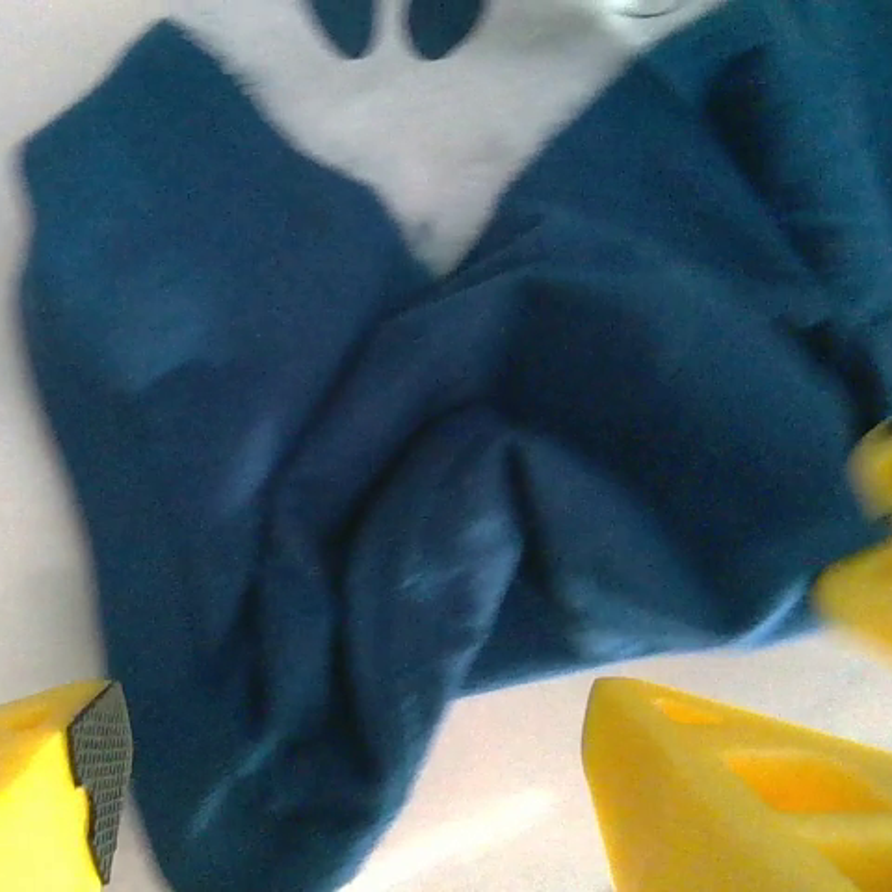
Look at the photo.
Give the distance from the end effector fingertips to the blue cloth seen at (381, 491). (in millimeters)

86

